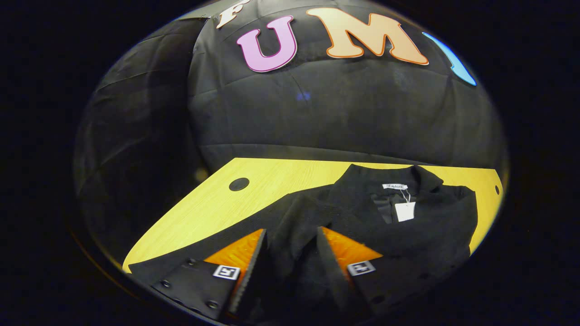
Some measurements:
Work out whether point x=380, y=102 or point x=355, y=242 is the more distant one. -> point x=380, y=102
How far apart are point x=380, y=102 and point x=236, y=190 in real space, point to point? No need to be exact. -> 464mm
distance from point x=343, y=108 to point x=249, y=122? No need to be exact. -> 359mm
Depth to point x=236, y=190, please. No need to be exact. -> 283mm
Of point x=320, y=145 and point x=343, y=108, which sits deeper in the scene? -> point x=320, y=145
